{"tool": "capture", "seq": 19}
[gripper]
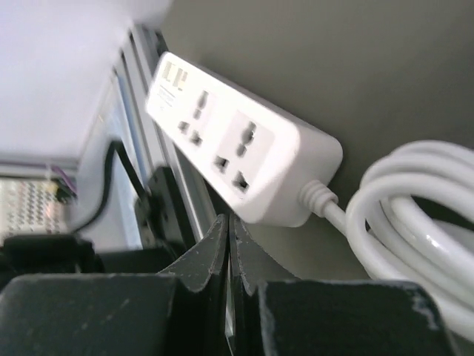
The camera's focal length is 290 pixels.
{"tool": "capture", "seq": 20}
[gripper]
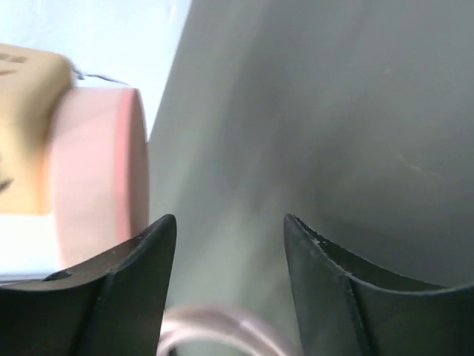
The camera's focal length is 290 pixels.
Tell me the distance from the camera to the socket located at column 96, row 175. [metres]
roughly 0.10 meters
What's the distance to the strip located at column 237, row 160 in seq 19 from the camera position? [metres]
roughly 0.14 meters
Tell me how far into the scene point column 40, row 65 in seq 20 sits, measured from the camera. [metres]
roughly 0.11 meters
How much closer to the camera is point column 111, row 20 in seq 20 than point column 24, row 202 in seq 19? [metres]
0.09 meters
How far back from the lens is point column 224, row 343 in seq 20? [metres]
roughly 0.21 meters
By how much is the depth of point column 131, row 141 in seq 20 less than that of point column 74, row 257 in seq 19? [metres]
0.05 meters
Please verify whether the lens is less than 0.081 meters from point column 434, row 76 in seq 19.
no
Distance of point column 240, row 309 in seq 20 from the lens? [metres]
roughly 0.20 meters
